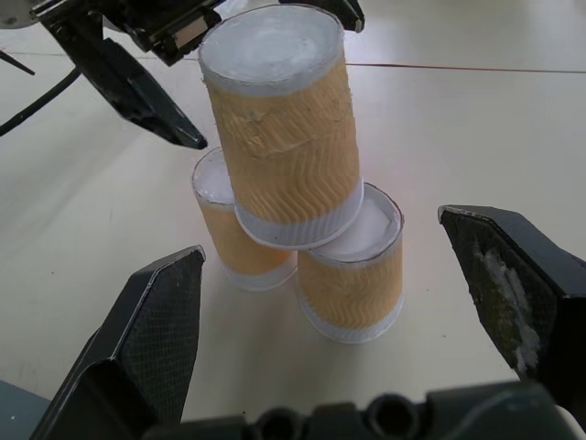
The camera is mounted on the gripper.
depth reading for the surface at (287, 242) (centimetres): 15
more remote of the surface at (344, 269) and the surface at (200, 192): surface at (200, 192)
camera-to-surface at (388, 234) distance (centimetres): 17
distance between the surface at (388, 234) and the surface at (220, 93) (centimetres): 10
